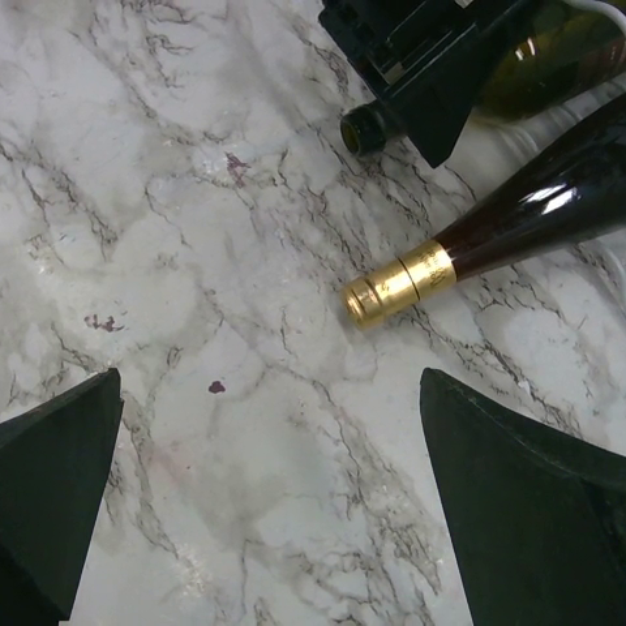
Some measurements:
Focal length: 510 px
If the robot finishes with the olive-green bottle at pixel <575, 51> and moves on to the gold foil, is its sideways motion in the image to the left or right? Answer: left
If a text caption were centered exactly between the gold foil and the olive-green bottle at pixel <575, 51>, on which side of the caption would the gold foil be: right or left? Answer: left
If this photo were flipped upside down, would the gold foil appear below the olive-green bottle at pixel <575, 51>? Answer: no
